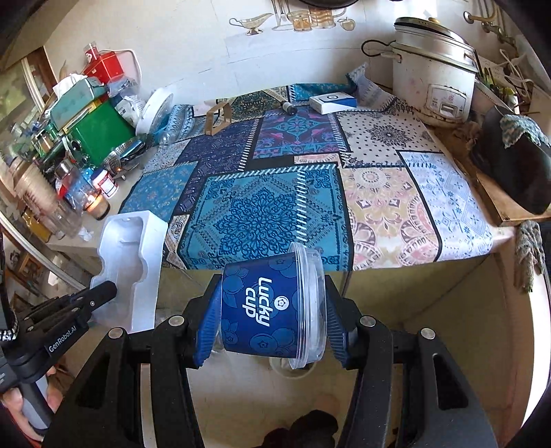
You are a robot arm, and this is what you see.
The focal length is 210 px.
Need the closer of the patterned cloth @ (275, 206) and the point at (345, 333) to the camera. The point at (345, 333).
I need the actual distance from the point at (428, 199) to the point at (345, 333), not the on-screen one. 302 millimeters.
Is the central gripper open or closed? Closed around an object
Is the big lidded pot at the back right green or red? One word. White
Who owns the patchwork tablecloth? Can't tell from the photo
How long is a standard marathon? A standard marathon is about 42.2 kilometres long.
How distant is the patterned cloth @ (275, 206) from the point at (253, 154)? 160 millimeters.
